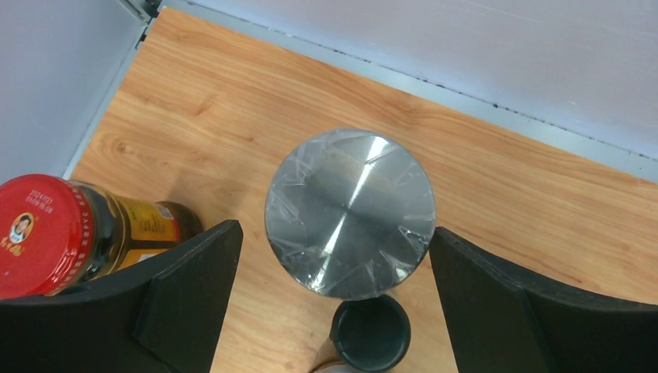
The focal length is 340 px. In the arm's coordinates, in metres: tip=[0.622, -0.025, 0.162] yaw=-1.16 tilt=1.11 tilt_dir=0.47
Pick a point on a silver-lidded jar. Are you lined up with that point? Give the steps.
Silver-lidded jar: pixel (350, 207)
Spot straight below the gripper: (333, 231)
Gap right in the picture ≈ 0.009 m
Gap up in the picture ≈ 0.007 m
Picture right, in the arm's axes = (cos(yaw), sin(yaw)) = (cos(-1.16), sin(-1.16)) = (0.399, -0.917)
Picture up, in the arm's axes = (-sin(yaw), cos(yaw)) = (0.917, 0.399)
Move = gap right · picture right + gap up · picture up = 0.009 · (0.399, -0.917) + 0.007 · (0.917, 0.399) = (0.010, -0.005) m
Target = tip + move = (0.622, -0.025) + (0.010, -0.005) = (0.632, -0.030) m
Length of the move = √(0.010² + (-0.005)²) = 0.011 m
Lined up (within 0.02 m)? 0.011 < 0.02, so yes
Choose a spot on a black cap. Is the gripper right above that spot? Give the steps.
Black cap: pixel (371, 326)
Spot straight below the gripper: (333, 231)
Gap right in the picture ≈ 0.017 m
Gap up in the picture ≈ -0.044 m
Picture right, in the arm's axes = (cos(yaw), sin(yaw)) = (cos(-1.16), sin(-1.16)) = (0.399, -0.917)
Picture up, in the arm's axes = (-sin(yaw), cos(yaw)) = (0.917, 0.399)
Move = gap right · picture right + gap up · picture up = 0.017 · (0.399, -0.917) + (-0.044) · (0.917, 0.399) = (-0.034, -0.033) m
Target = tip + move = (0.622, -0.025) + (-0.034, -0.033) = (0.588, -0.058) m
Length of the move = √((-0.034)² + (-0.033)²) = 0.047 m
Lined up (within 0.02 m)? 0.047 ≥ 0.02, so no
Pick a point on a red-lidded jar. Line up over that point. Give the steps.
Red-lidded jar: pixel (78, 232)
Spot straight below the gripper: (333, 231)
Gap right in the picture ≈ -0.132 m
Gap up in the picture ≈ -0.002 m
Picture right, in the arm's axes = (cos(yaw), sin(yaw)) = (cos(-1.16), sin(-1.16)) = (0.399, -0.917)
Picture up, in the arm's axes = (-sin(yaw), cos(yaw)) = (0.917, 0.399)
Move = gap right · picture right + gap up · picture up = -0.132 · (0.399, -0.917) + (-0.002) · (0.917, 0.399) = (-0.055, 0.120) m
Target = tip + move = (0.622, -0.025) + (-0.055, 0.120) = (0.567, 0.095) m
Length of the move = √((-0.055)² + 0.120²) = 0.132 m
Lined up already (within 0.02 m)? 0.132 ≥ 0.02, so no
